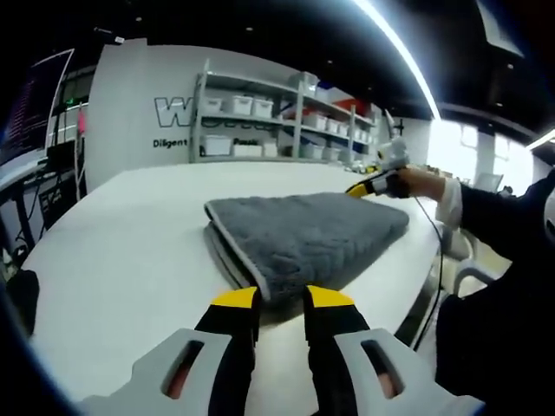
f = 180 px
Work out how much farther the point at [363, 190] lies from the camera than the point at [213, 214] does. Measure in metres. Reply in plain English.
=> About 0.174 m further away.
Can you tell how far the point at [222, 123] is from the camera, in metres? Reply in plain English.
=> Looks like 2.628 m.
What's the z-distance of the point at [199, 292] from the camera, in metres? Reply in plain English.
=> 0.133 m from the camera.
